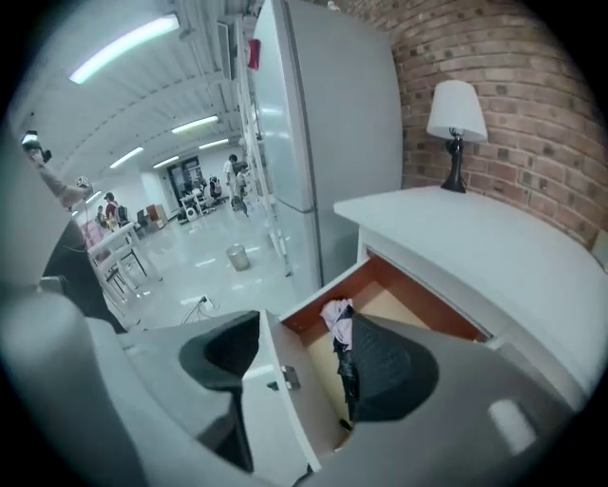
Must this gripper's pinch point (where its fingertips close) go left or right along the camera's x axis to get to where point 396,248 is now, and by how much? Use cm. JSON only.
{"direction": "right", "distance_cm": 16.5}

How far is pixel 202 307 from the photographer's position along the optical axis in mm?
984

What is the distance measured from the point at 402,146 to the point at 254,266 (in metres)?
1.46

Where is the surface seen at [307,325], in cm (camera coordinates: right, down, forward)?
(0.6, 22.1, 35.5)

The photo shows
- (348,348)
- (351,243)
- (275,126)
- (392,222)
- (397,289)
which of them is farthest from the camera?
(351,243)

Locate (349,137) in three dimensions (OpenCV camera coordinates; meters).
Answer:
(0.145, -0.348, 0.400)

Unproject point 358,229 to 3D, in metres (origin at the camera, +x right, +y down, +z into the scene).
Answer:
(0.226, -0.058, 0.584)

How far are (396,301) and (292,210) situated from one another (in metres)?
0.46

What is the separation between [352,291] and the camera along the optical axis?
36.1 cm

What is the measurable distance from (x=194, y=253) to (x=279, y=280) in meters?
1.59

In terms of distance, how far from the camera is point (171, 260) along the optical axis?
5.737ft

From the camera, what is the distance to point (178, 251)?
6.434 ft

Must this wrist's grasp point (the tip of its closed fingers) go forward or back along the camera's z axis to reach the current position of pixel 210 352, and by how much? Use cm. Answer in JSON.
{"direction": "back", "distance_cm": 5.8}

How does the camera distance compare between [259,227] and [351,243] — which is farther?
[259,227]

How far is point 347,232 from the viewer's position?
1.846ft

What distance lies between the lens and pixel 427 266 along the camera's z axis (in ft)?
0.56

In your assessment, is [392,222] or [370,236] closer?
[392,222]

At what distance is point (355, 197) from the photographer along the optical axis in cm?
51.1

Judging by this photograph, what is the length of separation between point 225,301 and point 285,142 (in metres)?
1.17

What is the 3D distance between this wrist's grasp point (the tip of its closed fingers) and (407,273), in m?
0.23

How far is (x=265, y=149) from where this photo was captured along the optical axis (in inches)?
25.53

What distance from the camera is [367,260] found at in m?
0.33

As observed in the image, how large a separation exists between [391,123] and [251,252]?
5.464ft

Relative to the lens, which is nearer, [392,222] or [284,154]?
[392,222]

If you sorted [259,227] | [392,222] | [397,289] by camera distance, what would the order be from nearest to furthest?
[392,222] → [397,289] → [259,227]

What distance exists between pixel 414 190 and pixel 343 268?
425 mm

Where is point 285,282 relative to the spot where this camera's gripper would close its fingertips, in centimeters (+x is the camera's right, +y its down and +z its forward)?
(-15.3, 26.8, 102.8)
